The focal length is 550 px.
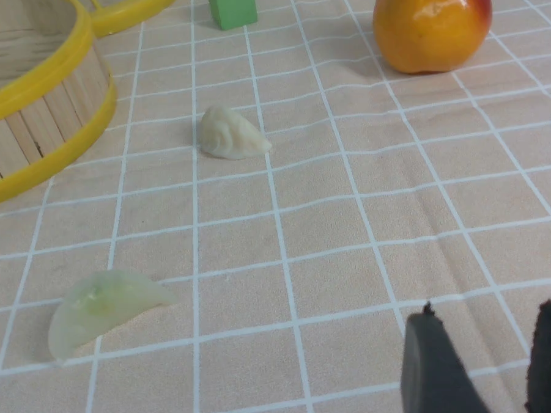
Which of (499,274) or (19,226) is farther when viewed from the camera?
(19,226)

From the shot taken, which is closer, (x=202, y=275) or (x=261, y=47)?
(x=202, y=275)

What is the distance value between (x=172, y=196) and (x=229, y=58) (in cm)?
18.1

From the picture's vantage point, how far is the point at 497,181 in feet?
1.080

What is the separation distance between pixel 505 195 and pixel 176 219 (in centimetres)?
19.3

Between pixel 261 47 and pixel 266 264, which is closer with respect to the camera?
pixel 266 264

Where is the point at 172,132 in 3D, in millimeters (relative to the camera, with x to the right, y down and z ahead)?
(-76, -55, 408)

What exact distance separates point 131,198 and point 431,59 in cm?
23.4

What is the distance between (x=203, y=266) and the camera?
0.306 metres

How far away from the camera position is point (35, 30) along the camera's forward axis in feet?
1.598

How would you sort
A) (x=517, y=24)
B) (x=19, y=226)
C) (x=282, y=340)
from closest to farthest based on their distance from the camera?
(x=282, y=340) < (x=19, y=226) < (x=517, y=24)

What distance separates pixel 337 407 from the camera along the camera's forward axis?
23.7 centimetres

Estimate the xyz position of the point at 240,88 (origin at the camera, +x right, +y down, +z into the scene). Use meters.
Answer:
(-0.028, -0.094, 0.443)

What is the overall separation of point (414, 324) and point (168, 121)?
0.342 metres

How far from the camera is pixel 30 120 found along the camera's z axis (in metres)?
0.358

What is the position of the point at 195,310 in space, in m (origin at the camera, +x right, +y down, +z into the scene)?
(-0.041, 0.053, 0.283)

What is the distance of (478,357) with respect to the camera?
24.7cm

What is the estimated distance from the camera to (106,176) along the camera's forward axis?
0.377 m

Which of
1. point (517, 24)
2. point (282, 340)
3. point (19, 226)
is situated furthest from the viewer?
point (517, 24)

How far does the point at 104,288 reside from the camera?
0.273 metres

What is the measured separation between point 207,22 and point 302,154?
0.238 meters

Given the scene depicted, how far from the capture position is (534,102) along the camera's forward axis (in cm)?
38.4

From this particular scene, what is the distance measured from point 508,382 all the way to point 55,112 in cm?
31.2
